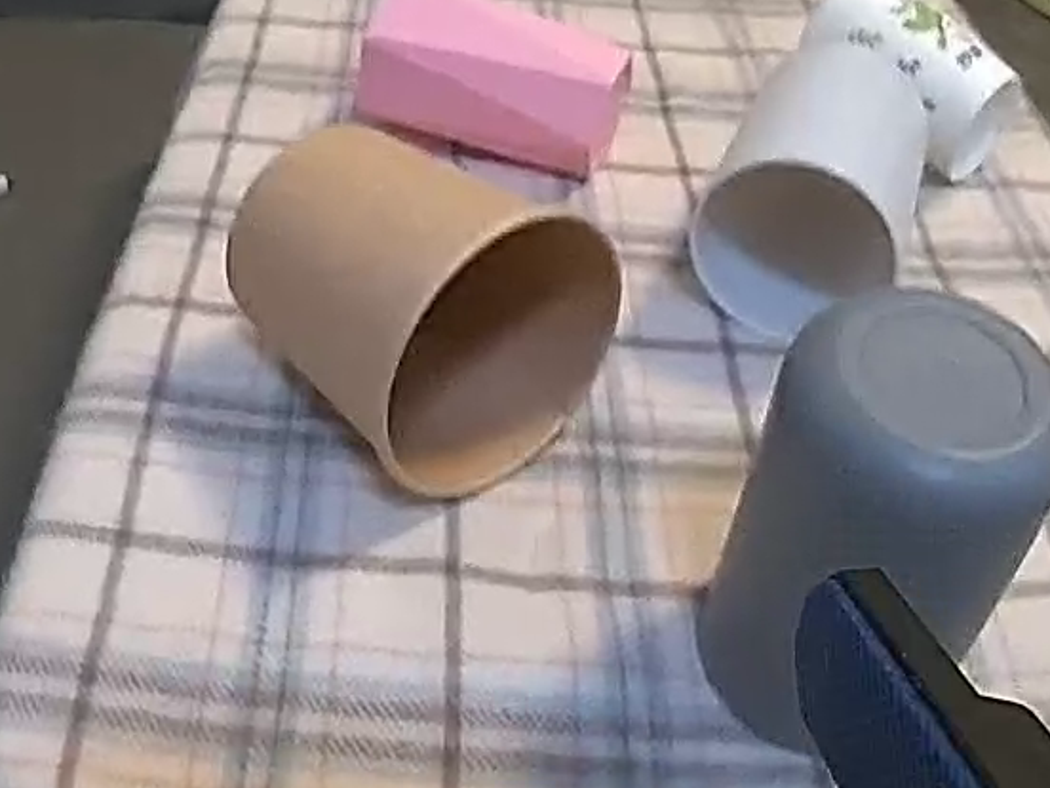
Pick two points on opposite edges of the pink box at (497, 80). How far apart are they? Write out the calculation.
Actual span ≈ 10.3 cm
Edge pixels: (361, 35), (619, 121)
Span in pixels = √((619 - 361)² + (121 - 35)²) = 272 px
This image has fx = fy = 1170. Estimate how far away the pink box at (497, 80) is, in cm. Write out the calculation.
Distance from the camera = focal length × actual span / span in pixels = 1170 × 10.3 / 272 = 44.3 cm
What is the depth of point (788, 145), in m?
0.351
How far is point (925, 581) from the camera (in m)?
0.213
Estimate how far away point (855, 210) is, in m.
0.355
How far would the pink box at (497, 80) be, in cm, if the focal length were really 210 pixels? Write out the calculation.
Distance from the camera = focal length × actual span / span in pixels = 210 × 10.3 / 272 = 8.0 cm
